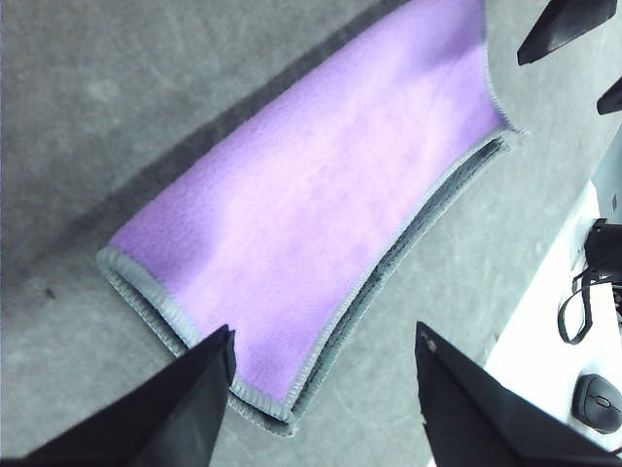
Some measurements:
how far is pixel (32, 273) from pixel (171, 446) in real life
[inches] 3.6 inches.
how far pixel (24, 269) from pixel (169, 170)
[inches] 2.3 inches.
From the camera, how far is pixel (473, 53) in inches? 11.2 inches.
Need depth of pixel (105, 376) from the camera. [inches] 6.3 inches.
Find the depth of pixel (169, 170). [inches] 6.6 inches.
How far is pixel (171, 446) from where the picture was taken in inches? 3.3 inches.
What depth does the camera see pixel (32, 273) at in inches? 5.6 inches.
